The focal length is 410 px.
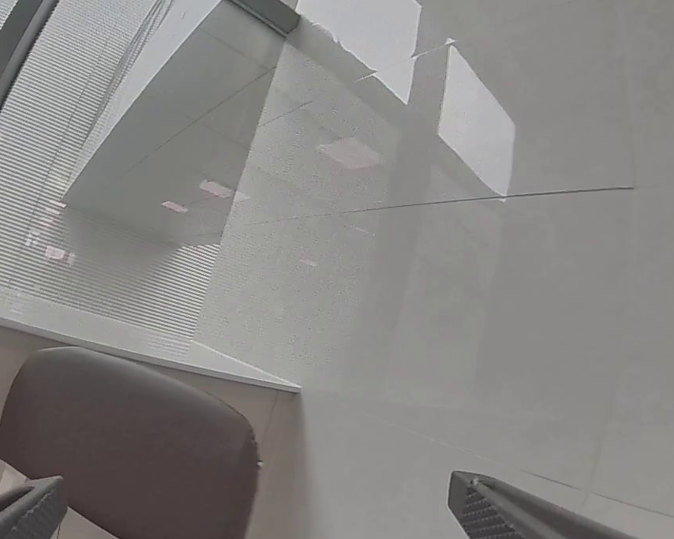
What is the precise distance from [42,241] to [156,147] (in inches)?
16.99

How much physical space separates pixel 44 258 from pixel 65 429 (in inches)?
25.87

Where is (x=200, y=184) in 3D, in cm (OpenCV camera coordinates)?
(-41.5, -26.8, 120.3)

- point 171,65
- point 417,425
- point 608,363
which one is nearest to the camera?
point 608,363

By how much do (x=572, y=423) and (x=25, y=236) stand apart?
3.865 feet

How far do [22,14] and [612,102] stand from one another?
1299 millimetres

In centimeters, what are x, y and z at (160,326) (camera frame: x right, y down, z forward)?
(-50.7, 16.6, 110.5)

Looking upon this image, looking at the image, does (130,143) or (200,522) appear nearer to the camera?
(200,522)

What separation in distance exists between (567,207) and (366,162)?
462 millimetres

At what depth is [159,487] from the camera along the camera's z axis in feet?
1.252

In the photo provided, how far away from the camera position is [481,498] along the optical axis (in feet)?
0.277

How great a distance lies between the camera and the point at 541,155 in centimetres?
62.7

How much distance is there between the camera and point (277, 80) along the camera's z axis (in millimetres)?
1373

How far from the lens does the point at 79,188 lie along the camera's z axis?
93.5cm

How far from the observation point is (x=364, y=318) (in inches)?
31.14

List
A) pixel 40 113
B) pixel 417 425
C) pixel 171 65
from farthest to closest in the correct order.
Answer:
pixel 171 65 → pixel 40 113 → pixel 417 425

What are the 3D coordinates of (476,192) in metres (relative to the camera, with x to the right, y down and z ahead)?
(0.241, -0.131, 0.698)

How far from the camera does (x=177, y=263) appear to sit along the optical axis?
114.7 centimetres

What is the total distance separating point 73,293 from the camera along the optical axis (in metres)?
0.930

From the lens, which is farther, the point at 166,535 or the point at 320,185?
the point at 320,185

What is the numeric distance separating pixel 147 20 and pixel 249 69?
39.5 centimetres

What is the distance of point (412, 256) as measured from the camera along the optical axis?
75.6cm

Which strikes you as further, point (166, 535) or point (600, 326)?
point (600, 326)
